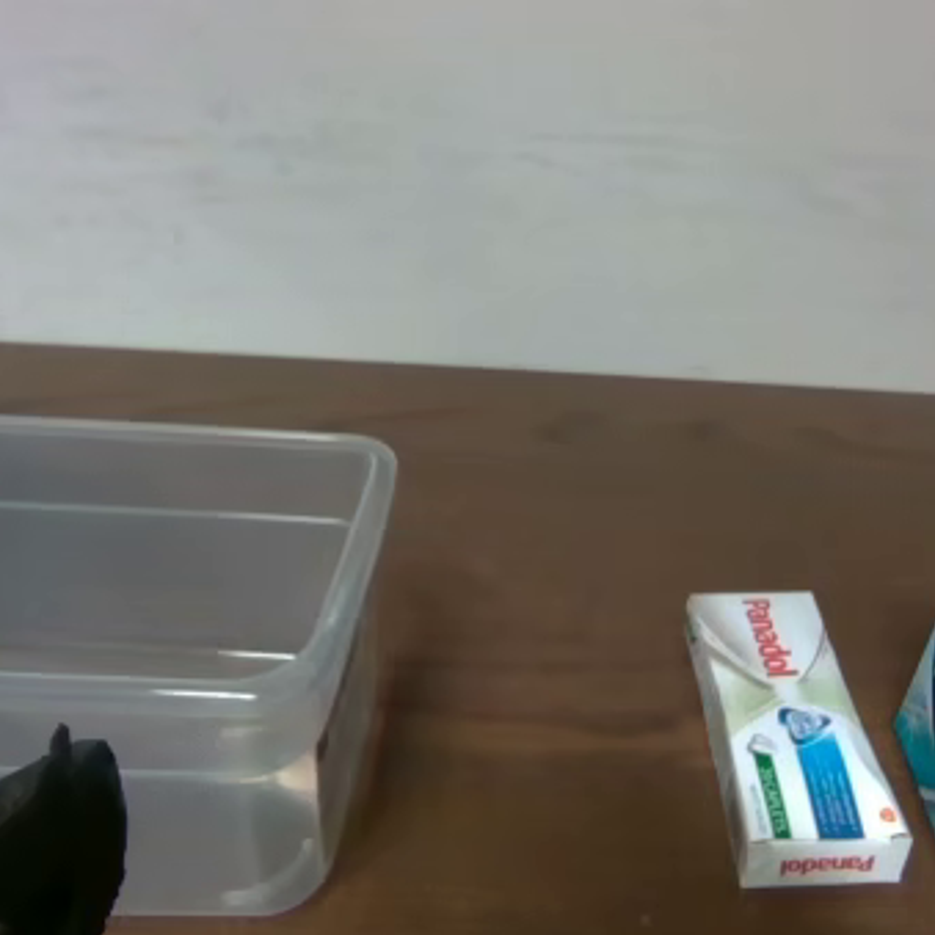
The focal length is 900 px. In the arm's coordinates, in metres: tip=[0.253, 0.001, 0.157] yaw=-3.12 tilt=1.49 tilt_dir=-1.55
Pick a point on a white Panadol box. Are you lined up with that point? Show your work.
White Panadol box: at (820, 828)
Spot straight below the gripper: below the image
Offset right in the image ≈ 0.080 m
Offset up in the image ≈ 0.121 m
Image right, in the arm's axes = (cos(yaw), sin(yaw)) = (cos(-3.12), sin(-3.12)) = (-1.000, -0.022)
Image up, in the arm's axes = (-sin(yaw), cos(yaw)) = (0.022, -1.000)
Move = offset right × image right + offset up × image up = 0.080 × (-1.000, -0.022) + 0.121 × (0.022, -1.000) = (-0.077, -0.123) m
Target = tip + move = (0.253, 0.001) + (-0.077, -0.123) = (0.176, -0.122) m
Distance to move = √((-0.077)² + (-0.123)²) = 0.145 m
Lined up (within 0.02 m)? 0.145 ≥ 0.02, so no
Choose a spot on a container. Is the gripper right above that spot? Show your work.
Container: at (114, 569)
Spot straight below the gripper: below the image
Offset right in the image ≈ -0.169 m
Offset up in the image ≈ 0.214 m
Image right, in the arm's axes = (cos(yaw), sin(yaw)) = (cos(-3.12), sin(-3.12)) = (-1.000, -0.022)
Image up, in the arm's axes = (-sin(yaw), cos(yaw)) = (0.022, -1.000)
Move = offset right × image right + offset up × image up = -0.169 × (-1.000, -0.022) + 0.214 × (0.022, -1.000) = (0.174, -0.210) m
Target = tip + move = (0.253, 0.001) + (0.174, -0.210) = (0.427, -0.209) m
Distance to move = √(0.174² + (-0.210)²) = 0.273 m
Lined up (within 0.02 m)? 0.273 ≥ 0.02, so no
